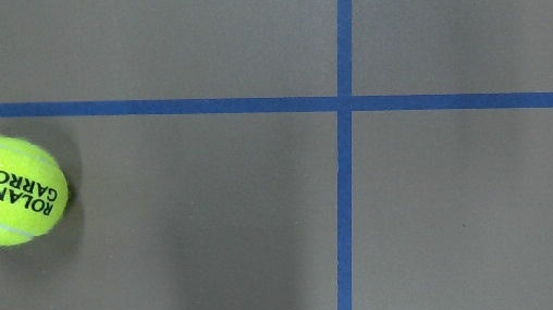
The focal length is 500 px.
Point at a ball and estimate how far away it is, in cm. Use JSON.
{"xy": [33, 178], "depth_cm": 30.8}
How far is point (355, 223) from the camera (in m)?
0.349
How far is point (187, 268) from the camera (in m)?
0.356
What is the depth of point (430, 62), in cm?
34.2
